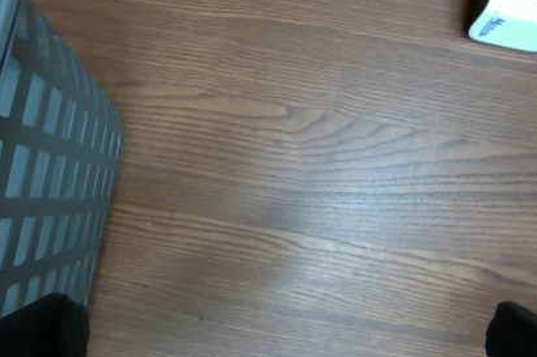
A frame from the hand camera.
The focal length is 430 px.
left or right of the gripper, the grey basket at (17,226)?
left
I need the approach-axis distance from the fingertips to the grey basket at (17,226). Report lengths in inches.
4.2 inches
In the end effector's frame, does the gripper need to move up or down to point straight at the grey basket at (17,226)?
down
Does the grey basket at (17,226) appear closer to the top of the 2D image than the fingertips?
yes
